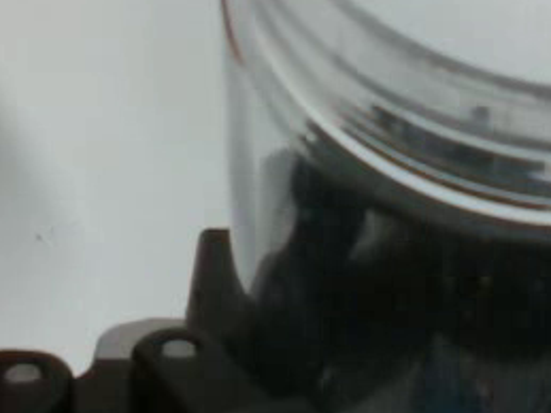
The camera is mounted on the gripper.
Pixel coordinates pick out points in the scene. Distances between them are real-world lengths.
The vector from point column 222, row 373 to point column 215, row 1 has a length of 25.1 cm.
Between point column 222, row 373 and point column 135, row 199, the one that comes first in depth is point column 222, row 373.
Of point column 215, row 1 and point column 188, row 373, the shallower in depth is point column 188, row 373.
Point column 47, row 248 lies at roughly 34.1 cm from the camera.
